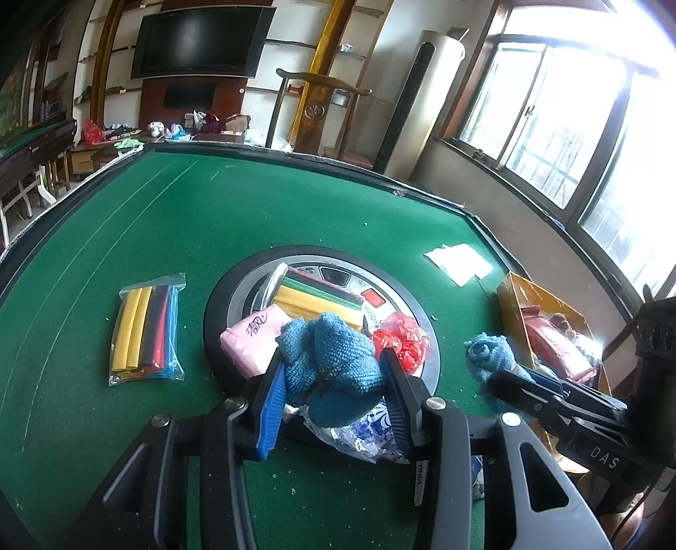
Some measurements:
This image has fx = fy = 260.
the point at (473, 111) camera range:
60.6 inches
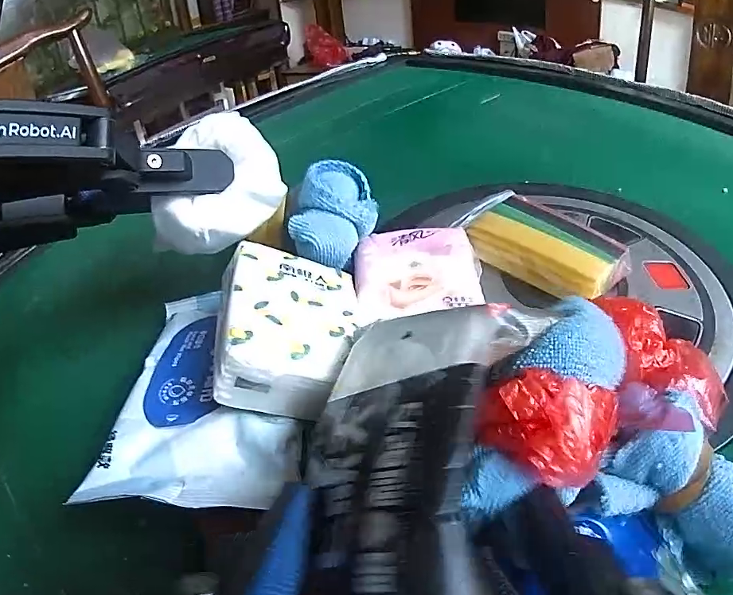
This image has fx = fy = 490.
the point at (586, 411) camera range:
4.0 inches
